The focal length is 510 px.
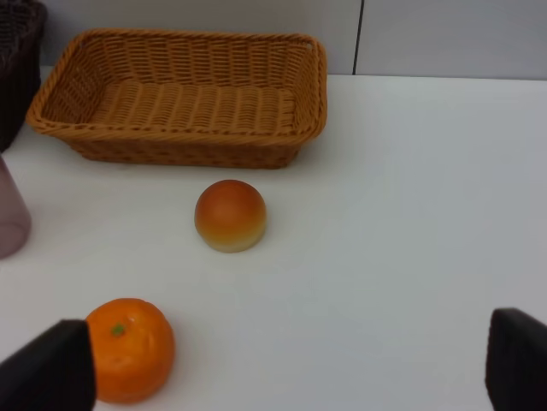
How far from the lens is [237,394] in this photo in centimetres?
36.9

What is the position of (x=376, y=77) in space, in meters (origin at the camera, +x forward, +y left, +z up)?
(0.639, -0.129, 0.162)

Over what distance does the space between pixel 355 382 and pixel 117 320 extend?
6.82 inches

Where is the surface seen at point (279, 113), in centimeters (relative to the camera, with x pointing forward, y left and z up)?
(57.4, -0.8, 10.6)

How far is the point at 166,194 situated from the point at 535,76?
0.459 meters

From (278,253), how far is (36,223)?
8.91 inches

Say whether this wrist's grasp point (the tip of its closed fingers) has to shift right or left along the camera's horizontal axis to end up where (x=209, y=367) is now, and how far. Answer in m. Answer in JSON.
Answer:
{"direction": "left", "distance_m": 0.050}

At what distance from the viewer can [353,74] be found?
0.640 m

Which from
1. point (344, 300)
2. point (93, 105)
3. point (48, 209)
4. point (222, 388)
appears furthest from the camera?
point (93, 105)

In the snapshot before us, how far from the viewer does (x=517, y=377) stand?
0.106 metres

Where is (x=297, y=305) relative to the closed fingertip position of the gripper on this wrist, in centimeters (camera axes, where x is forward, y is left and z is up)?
(29.9, -1.7, -4.8)

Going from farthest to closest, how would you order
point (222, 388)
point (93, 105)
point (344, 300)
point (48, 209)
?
1. point (93, 105)
2. point (48, 209)
3. point (344, 300)
4. point (222, 388)

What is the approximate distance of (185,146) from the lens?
1.620 ft

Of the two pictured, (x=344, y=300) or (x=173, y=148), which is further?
(x=173, y=148)

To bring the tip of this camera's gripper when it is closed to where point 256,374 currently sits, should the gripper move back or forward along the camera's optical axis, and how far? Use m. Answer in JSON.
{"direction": "forward", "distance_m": 0.259}

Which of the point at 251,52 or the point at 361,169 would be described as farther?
the point at 251,52

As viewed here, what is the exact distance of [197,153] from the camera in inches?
19.91

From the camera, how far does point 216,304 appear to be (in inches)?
16.53

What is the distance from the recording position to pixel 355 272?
1.444 ft

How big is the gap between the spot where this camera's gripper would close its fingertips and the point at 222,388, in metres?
0.274

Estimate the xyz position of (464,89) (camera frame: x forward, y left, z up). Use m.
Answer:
(0.619, -0.230, 0.142)

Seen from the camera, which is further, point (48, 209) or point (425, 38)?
point (425, 38)

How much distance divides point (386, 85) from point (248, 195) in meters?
0.279

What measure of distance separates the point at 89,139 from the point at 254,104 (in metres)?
0.192

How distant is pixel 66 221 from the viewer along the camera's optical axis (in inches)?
19.01

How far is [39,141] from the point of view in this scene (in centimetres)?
56.0

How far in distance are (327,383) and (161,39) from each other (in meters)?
0.409
